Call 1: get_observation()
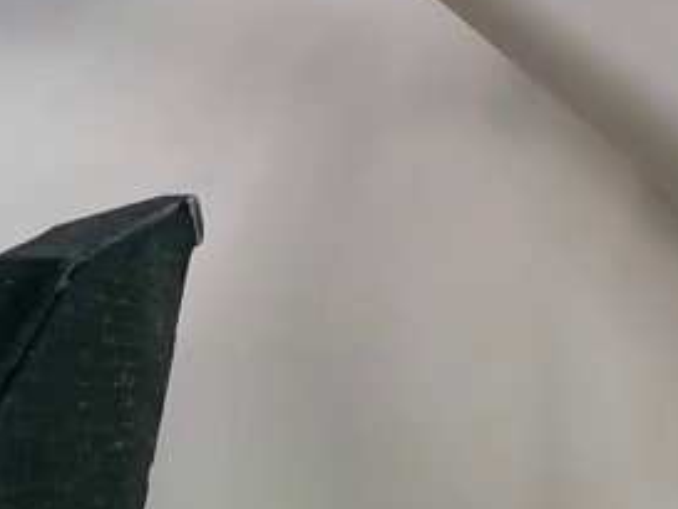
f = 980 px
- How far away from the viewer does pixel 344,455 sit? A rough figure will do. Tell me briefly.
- Roughly 206 mm.
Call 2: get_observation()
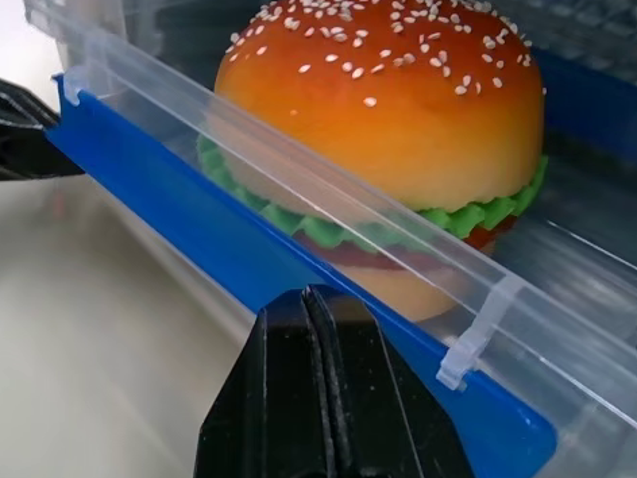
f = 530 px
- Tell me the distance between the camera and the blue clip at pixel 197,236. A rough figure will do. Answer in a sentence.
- The blue clip at pixel 197,236 sits about 136 mm away.
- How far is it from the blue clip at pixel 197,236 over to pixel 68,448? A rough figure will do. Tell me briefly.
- ~81 mm
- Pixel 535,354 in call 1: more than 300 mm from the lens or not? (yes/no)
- no
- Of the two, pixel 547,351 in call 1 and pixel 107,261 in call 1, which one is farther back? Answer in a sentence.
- It's pixel 547,351 in call 1.
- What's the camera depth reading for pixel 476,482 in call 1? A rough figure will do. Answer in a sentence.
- It's about 199 mm away.
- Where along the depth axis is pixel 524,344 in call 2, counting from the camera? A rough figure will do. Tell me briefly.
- 89 mm.
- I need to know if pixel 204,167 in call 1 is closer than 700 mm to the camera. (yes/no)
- yes
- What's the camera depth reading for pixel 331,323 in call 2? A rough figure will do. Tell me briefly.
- About 77 mm.
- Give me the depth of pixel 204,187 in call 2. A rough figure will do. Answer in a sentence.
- I'd say 130 mm.
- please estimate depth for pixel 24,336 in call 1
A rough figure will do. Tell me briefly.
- Somewhere near 72 mm.
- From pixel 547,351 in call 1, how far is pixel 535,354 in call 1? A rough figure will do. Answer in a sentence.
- They're about 3 mm apart.
